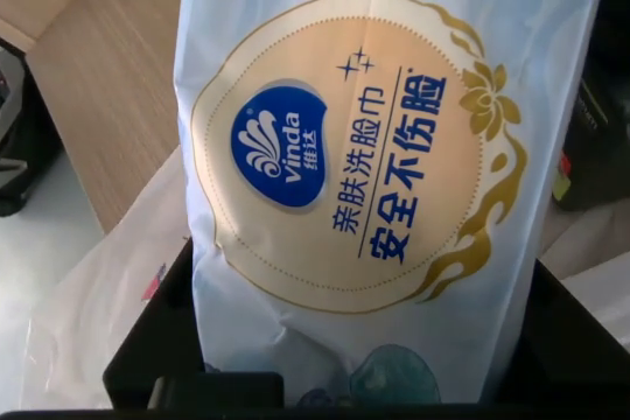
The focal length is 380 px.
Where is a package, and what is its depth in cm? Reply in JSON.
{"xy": [375, 110], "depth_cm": 6.6}
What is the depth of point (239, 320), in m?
0.07
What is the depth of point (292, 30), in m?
0.07
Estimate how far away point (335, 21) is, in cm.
6.5
